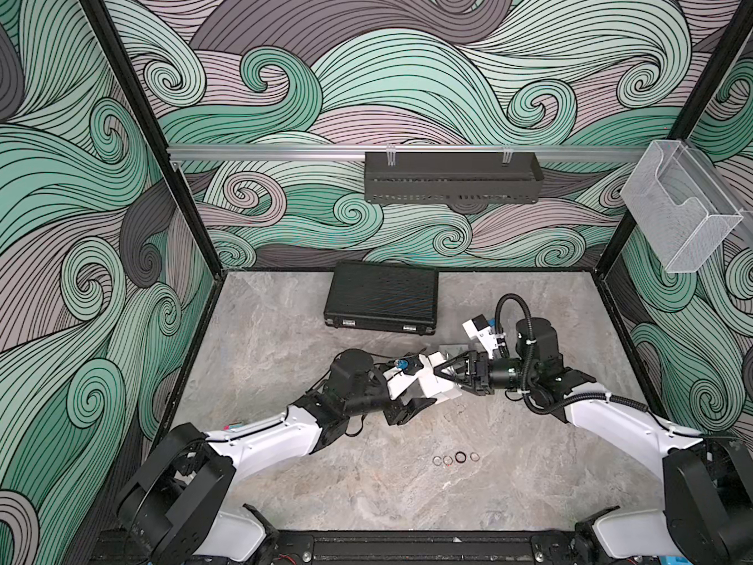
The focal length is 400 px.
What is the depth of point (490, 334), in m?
0.79
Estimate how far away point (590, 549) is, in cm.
65.0
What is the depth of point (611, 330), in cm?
109.4
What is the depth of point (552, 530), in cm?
77.1
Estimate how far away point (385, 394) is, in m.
0.73
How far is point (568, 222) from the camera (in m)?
1.17
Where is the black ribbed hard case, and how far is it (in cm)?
(377, 303), 112.5 cm
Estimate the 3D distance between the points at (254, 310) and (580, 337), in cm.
89.6
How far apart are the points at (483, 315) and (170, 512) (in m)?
0.58
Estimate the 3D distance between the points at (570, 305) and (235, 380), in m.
0.93
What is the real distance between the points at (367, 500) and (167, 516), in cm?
47.1
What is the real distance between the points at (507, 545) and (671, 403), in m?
0.55
